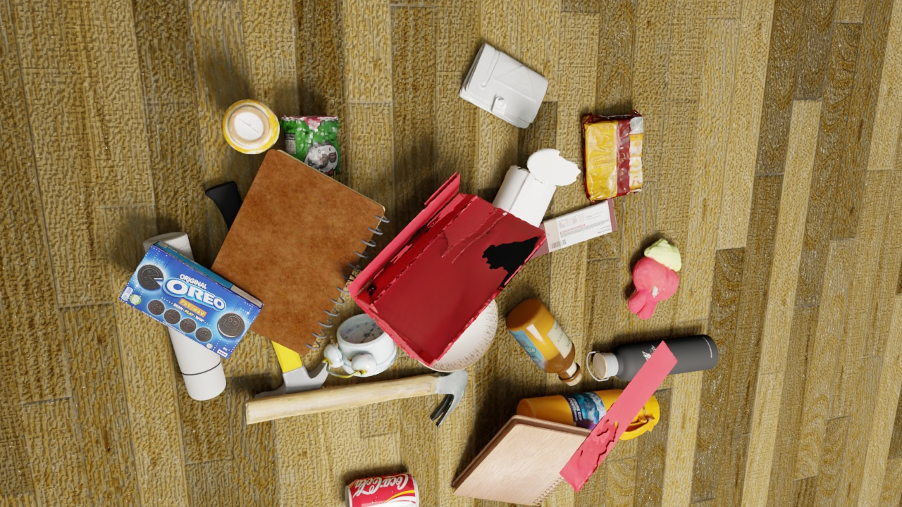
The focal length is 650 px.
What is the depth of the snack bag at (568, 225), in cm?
100.6
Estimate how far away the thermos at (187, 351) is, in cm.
84.4
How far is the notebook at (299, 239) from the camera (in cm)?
81.6
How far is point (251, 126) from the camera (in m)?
0.754
